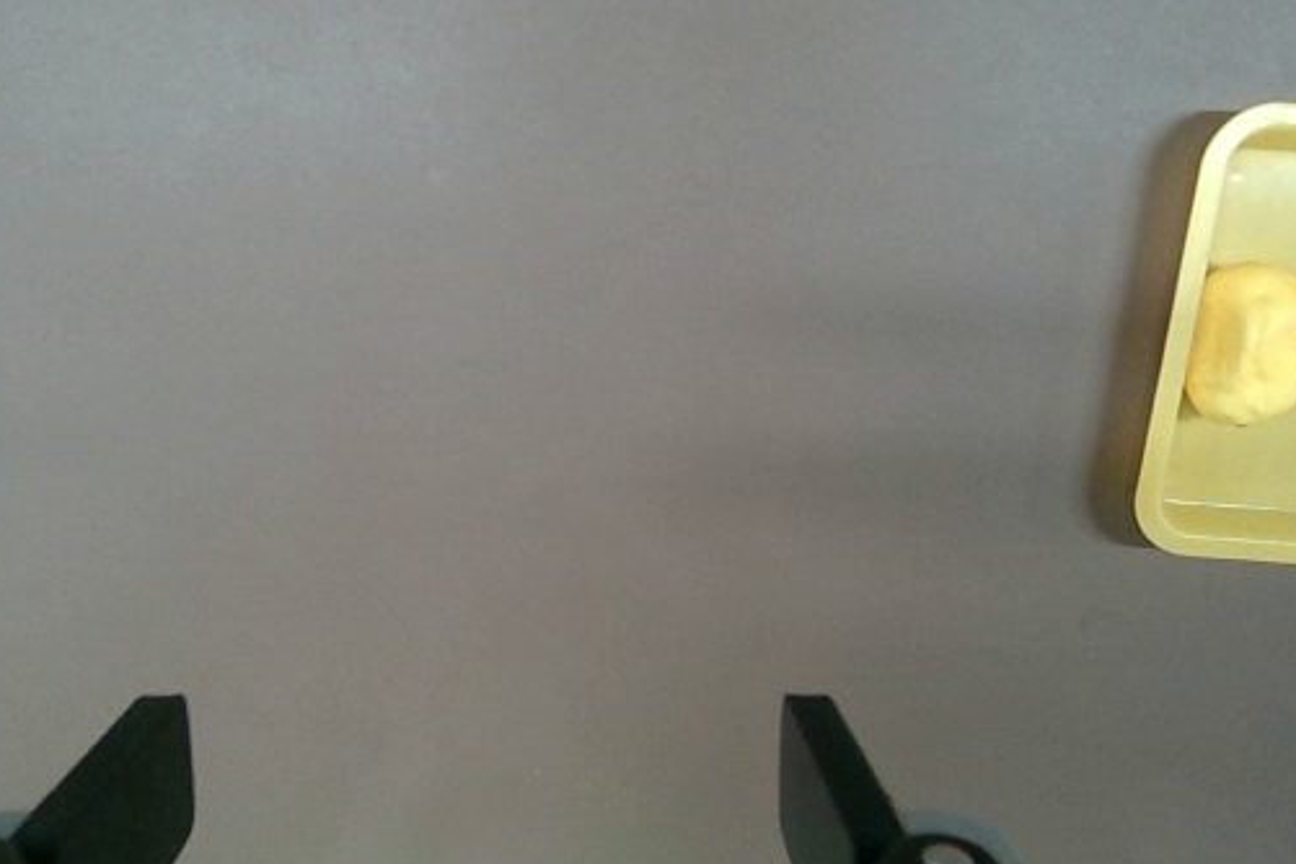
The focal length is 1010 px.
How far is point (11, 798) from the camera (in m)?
0.684
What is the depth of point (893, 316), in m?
0.585
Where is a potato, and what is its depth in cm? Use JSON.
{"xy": [1255, 345], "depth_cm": 53.8}
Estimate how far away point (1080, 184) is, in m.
0.564
